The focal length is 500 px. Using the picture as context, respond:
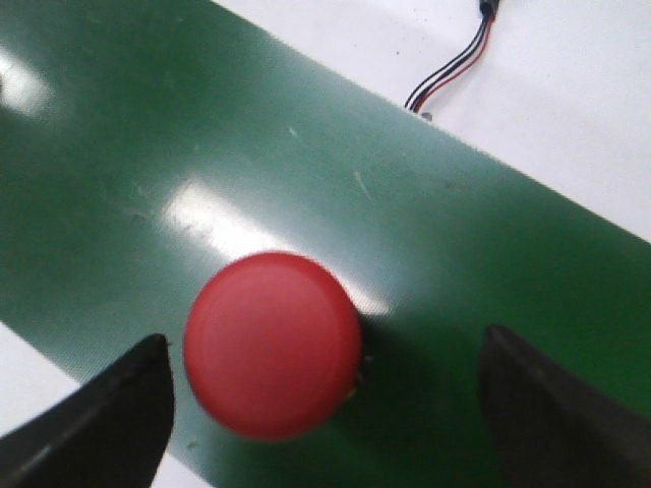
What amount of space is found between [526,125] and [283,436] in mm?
218

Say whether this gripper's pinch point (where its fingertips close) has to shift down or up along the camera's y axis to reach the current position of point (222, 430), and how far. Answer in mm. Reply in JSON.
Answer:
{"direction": "down", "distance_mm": 36}

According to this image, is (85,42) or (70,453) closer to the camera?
(70,453)

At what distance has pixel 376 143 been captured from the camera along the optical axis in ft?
0.618

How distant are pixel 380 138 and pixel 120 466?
5.47 inches

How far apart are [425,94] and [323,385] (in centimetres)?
19.6

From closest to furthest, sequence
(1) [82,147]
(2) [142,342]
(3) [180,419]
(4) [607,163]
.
1. (2) [142,342]
2. (3) [180,419]
3. (1) [82,147]
4. (4) [607,163]

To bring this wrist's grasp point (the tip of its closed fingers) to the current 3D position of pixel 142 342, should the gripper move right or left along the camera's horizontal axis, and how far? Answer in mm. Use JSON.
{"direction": "left", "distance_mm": 42}

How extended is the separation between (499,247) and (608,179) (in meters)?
0.112

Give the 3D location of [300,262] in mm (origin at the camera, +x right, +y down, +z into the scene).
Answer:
(-5, 7, 108)

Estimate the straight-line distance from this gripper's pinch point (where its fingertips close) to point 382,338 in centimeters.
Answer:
6.1

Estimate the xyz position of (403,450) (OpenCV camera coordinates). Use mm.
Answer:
(27, 72, 166)

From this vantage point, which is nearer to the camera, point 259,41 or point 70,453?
point 70,453

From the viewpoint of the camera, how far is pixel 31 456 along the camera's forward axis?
68 mm

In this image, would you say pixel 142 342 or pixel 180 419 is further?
pixel 180 419

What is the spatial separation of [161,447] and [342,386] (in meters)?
0.040

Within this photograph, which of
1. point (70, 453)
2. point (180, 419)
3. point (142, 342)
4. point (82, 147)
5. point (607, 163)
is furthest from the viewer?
point (607, 163)

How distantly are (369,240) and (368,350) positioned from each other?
0.039m

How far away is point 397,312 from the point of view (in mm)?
175

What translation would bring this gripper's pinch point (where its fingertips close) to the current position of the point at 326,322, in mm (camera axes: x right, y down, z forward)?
(-2, -13, -13)

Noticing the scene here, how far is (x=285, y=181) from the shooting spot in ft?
0.618

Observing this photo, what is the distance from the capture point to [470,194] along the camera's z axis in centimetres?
18.2

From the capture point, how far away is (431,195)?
7.19 inches

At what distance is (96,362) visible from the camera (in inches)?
7.02

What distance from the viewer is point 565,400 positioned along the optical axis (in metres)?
0.082

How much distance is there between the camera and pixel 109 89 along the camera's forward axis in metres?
0.201

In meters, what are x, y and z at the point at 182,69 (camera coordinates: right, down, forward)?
(-0.056, -0.065, 0.201)
